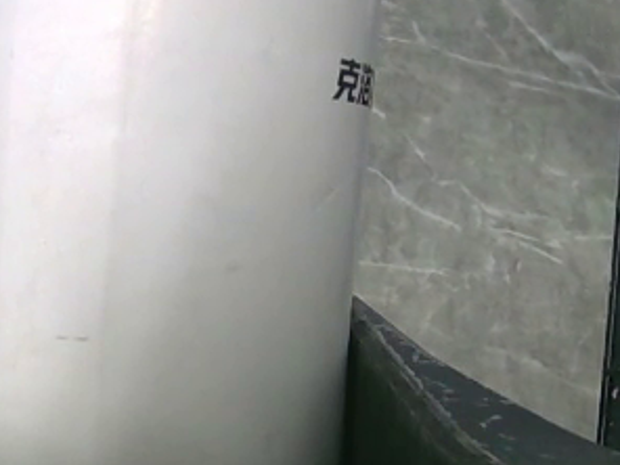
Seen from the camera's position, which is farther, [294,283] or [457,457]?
[294,283]

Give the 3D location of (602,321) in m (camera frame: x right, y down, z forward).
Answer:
(0.140, 0.043, 0.425)

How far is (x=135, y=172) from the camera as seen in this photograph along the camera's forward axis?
0.093 m

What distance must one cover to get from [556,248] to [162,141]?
0.392 m

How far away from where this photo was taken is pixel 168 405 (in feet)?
0.316

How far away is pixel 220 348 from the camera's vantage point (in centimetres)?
9.8

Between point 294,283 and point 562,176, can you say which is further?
point 562,176

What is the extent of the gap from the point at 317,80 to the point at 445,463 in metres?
0.047

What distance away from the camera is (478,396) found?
0.101 meters

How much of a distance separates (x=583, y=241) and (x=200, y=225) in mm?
396

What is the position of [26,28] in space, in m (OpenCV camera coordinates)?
(-0.033, -0.024, 0.092)

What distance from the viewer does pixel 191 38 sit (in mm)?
92

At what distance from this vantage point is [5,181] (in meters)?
0.095

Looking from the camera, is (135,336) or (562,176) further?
(562,176)

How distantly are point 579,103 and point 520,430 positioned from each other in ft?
1.566

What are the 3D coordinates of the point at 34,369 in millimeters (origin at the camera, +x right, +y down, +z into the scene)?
(-33, 16, 95)

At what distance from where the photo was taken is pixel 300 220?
103 millimetres

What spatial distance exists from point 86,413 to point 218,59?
0.145ft

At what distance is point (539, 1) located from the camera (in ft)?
2.006

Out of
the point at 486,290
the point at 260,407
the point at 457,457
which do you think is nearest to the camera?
the point at 457,457

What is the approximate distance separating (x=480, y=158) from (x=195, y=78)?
0.429 m

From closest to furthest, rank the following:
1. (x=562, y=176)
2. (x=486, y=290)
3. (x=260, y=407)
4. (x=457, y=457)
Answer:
1. (x=457, y=457)
2. (x=260, y=407)
3. (x=486, y=290)
4. (x=562, y=176)

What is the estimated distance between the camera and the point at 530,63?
0.564m
